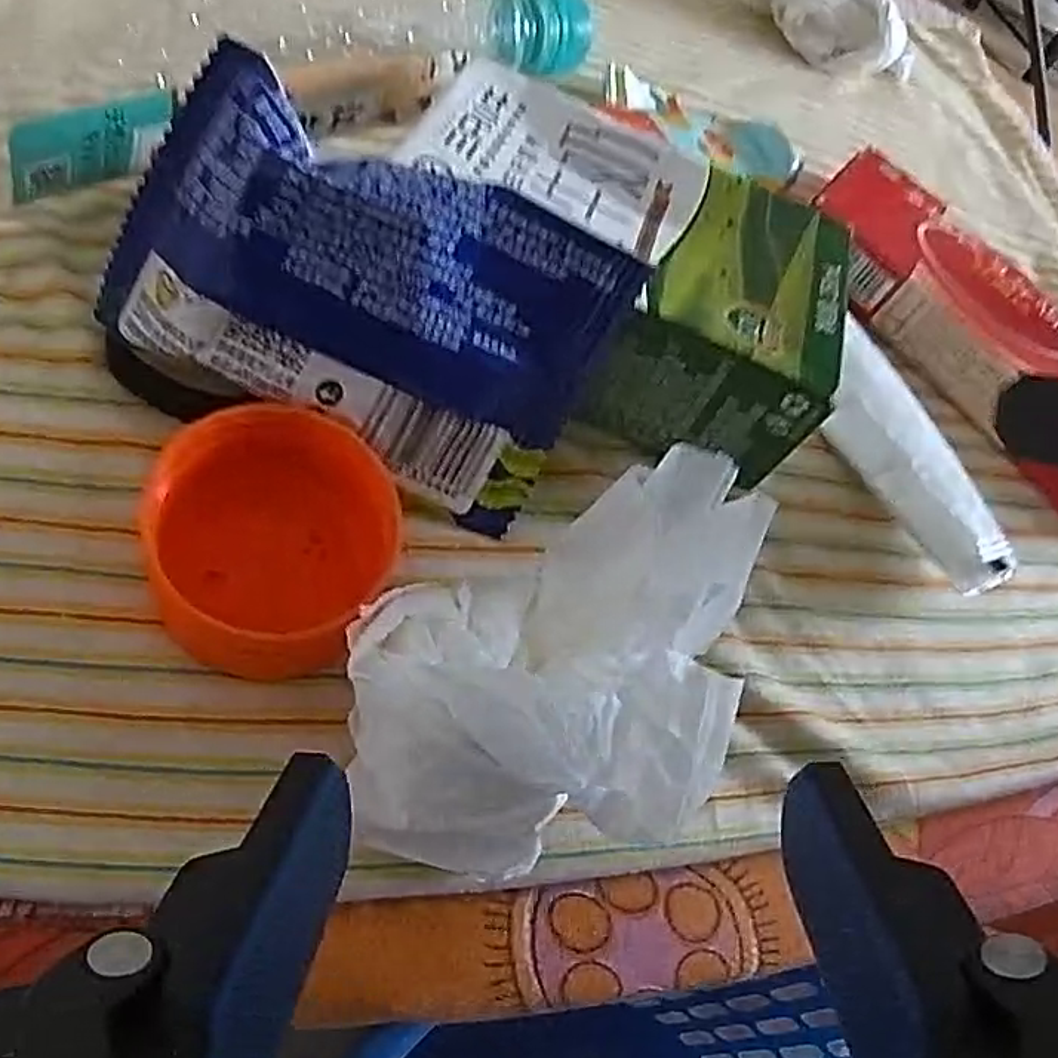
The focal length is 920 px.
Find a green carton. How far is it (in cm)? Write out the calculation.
Location: (732, 341)
Edges: (646, 289), (837, 384)
Size in the image = √((837 - 646)² + (384 - 289)²) = 213 px
True size ≈ 4.5 cm
Depth = focal length · true size / size in the image = 920 · 4.5 / 213 = 19.4 cm
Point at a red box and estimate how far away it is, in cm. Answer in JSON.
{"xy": [938, 294], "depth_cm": 26.0}
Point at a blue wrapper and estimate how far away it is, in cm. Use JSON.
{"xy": [485, 307], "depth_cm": 17.1}
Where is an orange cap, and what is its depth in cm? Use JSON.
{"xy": [271, 514], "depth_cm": 16.8}
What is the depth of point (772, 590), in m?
0.213
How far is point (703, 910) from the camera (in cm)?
17.5
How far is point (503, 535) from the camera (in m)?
0.192
